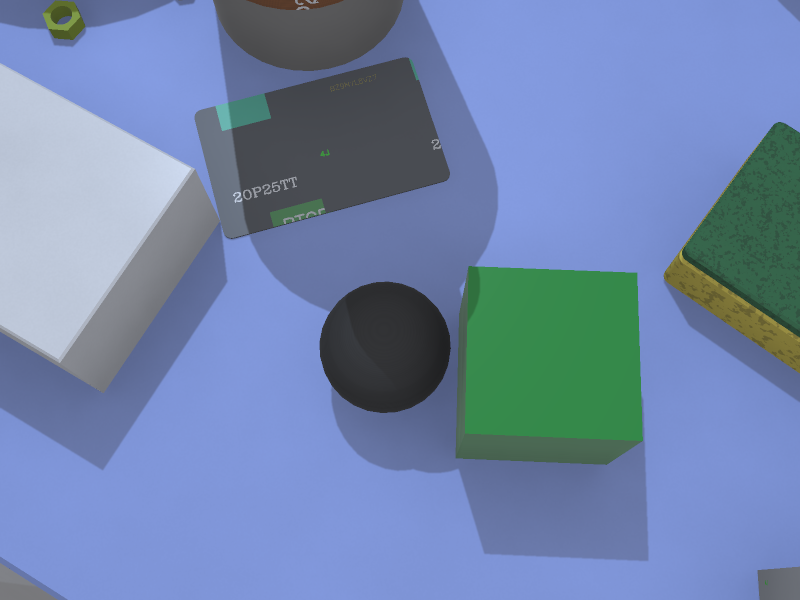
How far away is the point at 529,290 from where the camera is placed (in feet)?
0.94

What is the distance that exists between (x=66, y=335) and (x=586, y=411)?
0.16 m

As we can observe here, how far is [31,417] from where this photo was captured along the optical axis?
329mm

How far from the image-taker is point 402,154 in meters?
0.36

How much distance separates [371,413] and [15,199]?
0.442 feet

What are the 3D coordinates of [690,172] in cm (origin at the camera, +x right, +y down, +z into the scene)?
(10.8, -4.7, 35.5)

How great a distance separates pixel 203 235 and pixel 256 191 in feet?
0.09

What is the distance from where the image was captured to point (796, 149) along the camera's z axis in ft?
1.06

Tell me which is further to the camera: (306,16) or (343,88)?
(343,88)

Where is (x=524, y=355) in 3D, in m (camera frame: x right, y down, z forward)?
(0.037, 0.016, 0.282)

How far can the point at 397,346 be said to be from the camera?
29.2 cm

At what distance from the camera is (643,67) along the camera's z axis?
368mm

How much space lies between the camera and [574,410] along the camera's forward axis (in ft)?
0.91

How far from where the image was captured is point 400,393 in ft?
0.98

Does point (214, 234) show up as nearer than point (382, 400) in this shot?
No

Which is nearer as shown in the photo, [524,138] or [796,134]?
[796,134]

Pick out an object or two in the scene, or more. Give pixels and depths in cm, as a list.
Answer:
- cube (548,366): 28.1 cm
- nut (61,12): 37.3 cm

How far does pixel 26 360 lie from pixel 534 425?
180 millimetres
